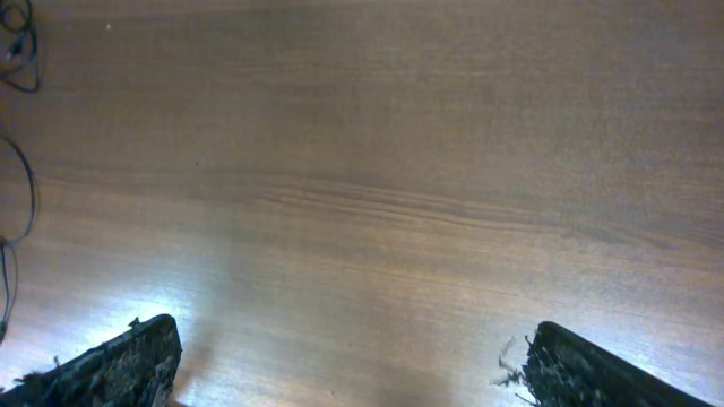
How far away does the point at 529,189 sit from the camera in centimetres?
41.4

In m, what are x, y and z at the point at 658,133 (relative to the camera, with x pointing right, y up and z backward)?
(0.316, 0.072, -0.383)

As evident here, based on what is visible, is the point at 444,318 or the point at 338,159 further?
the point at 338,159

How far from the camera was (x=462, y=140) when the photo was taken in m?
0.435

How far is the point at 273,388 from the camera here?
1.602 feet

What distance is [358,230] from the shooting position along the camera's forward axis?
0.464 metres

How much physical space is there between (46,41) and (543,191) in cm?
80.5

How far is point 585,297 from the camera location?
39.6 cm

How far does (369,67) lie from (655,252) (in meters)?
0.382

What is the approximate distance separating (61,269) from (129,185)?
19.0 centimetres

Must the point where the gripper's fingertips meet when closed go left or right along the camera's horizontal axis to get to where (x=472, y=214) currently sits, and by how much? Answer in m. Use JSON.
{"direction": "right", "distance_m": 0.133}

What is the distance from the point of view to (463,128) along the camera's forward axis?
17.11 inches

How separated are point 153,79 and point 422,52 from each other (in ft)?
1.328

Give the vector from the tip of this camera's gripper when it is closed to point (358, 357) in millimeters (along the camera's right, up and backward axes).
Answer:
(-1, -160, -365)

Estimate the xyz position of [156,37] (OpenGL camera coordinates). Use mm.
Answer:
(-309, 252, -556)

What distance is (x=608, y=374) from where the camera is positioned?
0.067m

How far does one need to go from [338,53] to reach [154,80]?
294 millimetres

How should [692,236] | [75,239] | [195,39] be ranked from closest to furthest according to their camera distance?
[692,236] < [195,39] < [75,239]

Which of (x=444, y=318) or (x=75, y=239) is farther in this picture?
(x=75, y=239)

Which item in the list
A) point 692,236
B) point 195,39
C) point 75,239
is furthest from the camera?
point 75,239

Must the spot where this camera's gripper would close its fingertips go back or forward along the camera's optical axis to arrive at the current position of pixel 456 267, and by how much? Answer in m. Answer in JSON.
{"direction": "forward", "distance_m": 0.337}

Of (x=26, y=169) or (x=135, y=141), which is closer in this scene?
(x=135, y=141)

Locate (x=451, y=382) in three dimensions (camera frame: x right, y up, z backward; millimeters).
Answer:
(109, -212, -429)

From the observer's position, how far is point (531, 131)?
0.415 metres

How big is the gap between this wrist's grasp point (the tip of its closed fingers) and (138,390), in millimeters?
51

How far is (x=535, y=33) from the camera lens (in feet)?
1.368

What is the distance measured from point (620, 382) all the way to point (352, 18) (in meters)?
0.495
